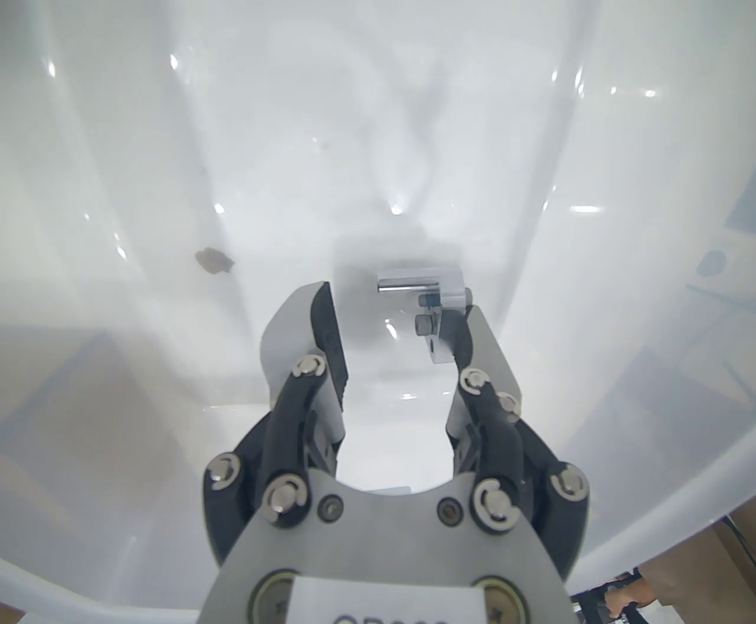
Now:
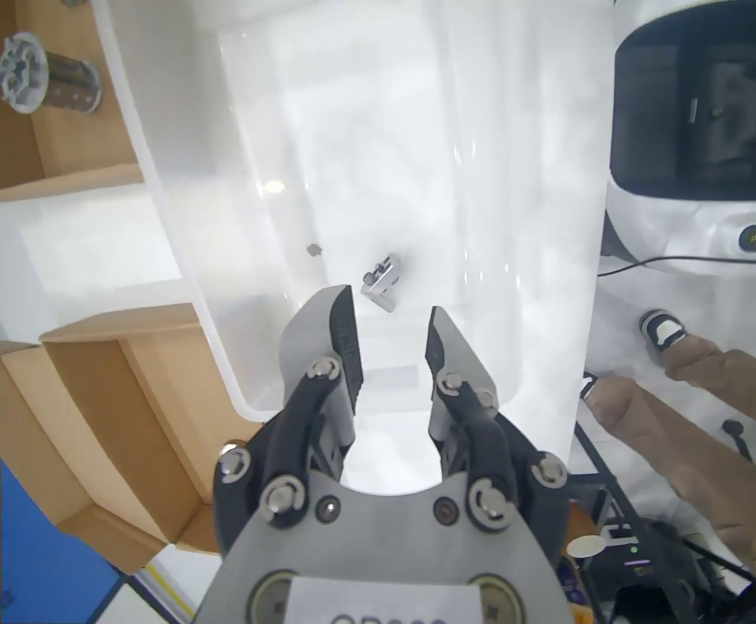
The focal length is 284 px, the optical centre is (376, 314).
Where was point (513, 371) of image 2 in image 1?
hidden
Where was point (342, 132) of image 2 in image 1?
out of view
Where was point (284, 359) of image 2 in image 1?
moved
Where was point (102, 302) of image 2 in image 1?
out of view
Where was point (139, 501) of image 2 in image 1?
out of view
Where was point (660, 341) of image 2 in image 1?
hidden
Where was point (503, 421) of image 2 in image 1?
on the gripper
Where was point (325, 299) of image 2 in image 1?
moved
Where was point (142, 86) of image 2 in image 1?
out of view
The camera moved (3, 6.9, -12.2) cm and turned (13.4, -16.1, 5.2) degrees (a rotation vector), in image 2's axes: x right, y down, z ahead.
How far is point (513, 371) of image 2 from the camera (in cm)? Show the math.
Same point in image 1: hidden, so can't triangulate
Depth ≈ 27.6 cm
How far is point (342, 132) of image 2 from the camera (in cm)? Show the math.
Same point in image 1: out of view, so can't triangulate
Depth ≈ 21.6 cm
